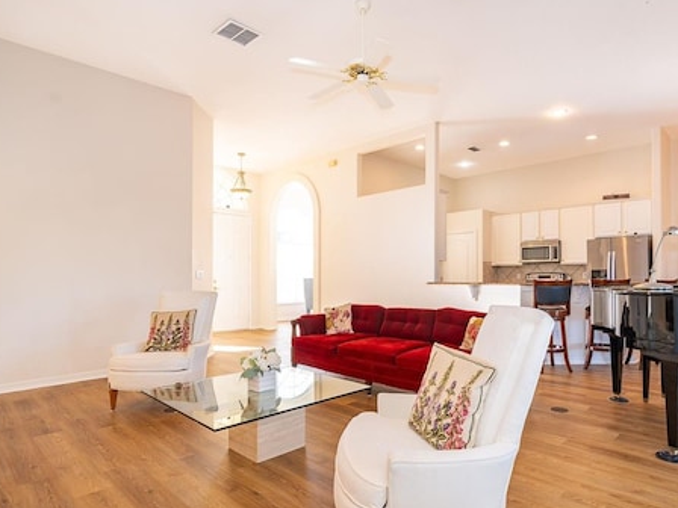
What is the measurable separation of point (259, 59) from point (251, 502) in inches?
156

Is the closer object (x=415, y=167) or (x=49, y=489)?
(x=49, y=489)

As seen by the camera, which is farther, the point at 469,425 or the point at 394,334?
the point at 394,334

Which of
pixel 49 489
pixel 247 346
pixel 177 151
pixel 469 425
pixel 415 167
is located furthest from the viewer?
pixel 415 167

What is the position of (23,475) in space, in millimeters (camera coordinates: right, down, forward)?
(-1766, 1270, 2491)

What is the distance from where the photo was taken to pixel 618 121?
5.31m

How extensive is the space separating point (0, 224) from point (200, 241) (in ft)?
6.46

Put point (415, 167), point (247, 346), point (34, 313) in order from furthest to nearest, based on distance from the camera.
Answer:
point (415, 167) → point (247, 346) → point (34, 313)

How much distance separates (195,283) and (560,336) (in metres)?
4.81

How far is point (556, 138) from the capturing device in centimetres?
611

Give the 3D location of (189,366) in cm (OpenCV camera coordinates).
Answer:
(-125, 98, 364)

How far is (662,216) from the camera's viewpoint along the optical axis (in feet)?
17.3

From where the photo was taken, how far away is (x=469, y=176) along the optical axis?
856 cm

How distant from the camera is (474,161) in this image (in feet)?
24.5

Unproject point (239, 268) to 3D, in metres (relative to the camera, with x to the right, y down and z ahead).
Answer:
(-1.94, 0.33, 8.63)

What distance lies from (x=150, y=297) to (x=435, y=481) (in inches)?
185

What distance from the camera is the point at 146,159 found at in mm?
5255

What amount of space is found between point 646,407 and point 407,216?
3.71 meters

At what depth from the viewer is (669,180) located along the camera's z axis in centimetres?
579

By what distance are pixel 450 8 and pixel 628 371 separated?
4.37m

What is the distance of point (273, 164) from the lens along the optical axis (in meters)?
8.11

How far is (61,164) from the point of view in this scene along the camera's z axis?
4745 mm

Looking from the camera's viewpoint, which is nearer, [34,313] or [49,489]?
[49,489]
